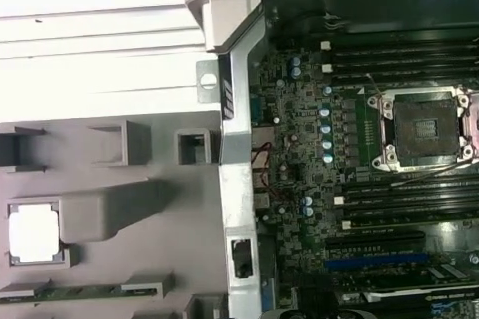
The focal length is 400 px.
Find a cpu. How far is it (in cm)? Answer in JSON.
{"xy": [34, 233], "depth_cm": 34.7}
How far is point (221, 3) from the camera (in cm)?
21.1
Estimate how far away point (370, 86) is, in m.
0.361
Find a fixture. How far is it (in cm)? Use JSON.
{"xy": [102, 205], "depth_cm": 22.9}
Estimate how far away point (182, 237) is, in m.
0.365
